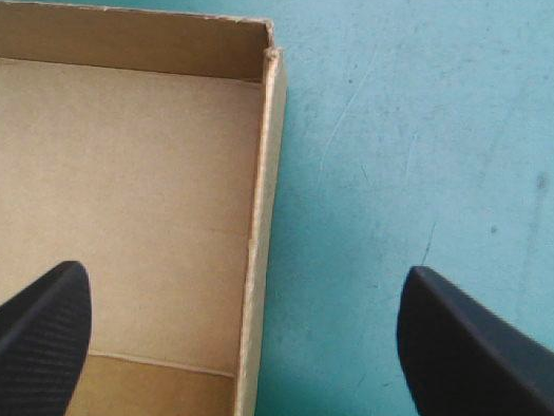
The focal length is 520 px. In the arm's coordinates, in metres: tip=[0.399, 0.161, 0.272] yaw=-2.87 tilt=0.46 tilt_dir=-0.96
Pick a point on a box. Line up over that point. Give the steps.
Box: at (106, 137)
Going straight down, the gripper lands at: (291, 242)
Error right in the image ≈ -0.114 m
Error up in the image ≈ 0.061 m
Image right, in the arm's axes = (cos(yaw), sin(yaw)) = (cos(-2.87), sin(-2.87)) = (-0.963, -0.268)
Image up, in the arm's axes = (-sin(yaw), cos(yaw)) = (0.268, -0.963)
Move = error right · image right + error up · image up = -0.114 · (-0.963, -0.268) + 0.061 · (0.268, -0.963) = (0.126, -0.028) m
Goal = tip + move = (0.399, 0.161) + (0.126, -0.028) = (0.525, 0.133) m
Distance to move = √(0.126² + (-0.028)²) = 0.129 m
Already lined up (within 0.02 m)? 0.129 ≥ 0.02, so no
